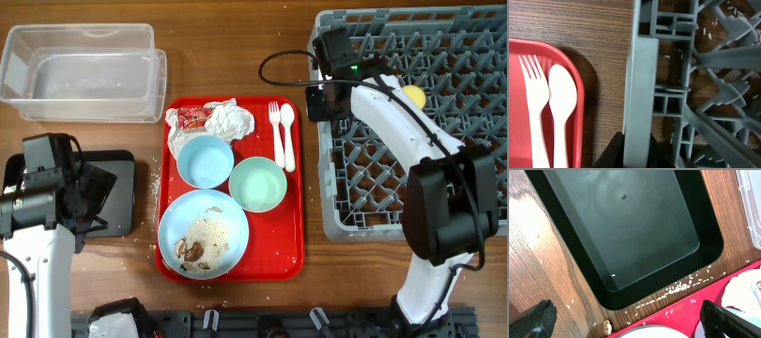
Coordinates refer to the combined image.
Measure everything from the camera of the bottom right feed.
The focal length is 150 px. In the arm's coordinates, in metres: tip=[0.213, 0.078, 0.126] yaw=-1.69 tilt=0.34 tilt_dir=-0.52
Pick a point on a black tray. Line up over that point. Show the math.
Black tray: pixel (628, 230)
Spot straight below the gripper: (614, 263)
Offset right in the picture ≈ 0.020 m
Offset up in the picture ≈ 0.050 m
Picture right, in the arm's axes = (cos(yaw), sin(yaw)) = (cos(-1.69), sin(-1.69)) = (-0.119, -0.993)
Picture up, in the arm's axes = (-sin(yaw), cos(yaw)) = (0.993, -0.119)
Move = offset right × picture right + offset up × picture up = 0.020 × (-0.119, -0.993) + 0.050 × (0.993, -0.119) = (0.047, -0.026) m
Goal = tip + move = (0.213, 0.078) + (0.047, -0.026) = (0.260, 0.052) m
Distance to move = √(0.047² + (-0.026)²) = 0.054 m
Already lined up (within 0.02 m)? 0.054 ≥ 0.02, so no
